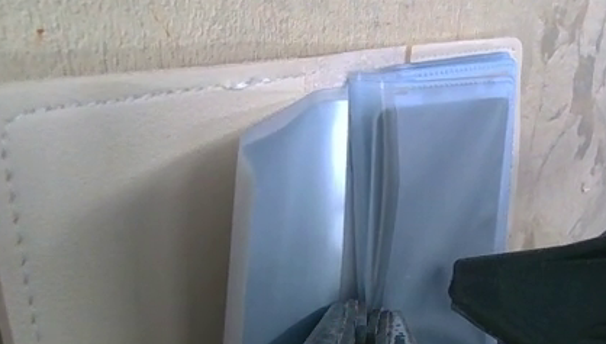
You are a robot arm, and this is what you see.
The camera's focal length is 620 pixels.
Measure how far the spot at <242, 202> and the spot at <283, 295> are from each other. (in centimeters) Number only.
2
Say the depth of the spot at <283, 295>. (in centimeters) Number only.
13
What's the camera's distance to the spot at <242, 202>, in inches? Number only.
5
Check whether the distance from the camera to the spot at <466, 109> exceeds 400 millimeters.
No.
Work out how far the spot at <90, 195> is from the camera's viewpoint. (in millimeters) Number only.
103
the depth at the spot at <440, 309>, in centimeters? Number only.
16
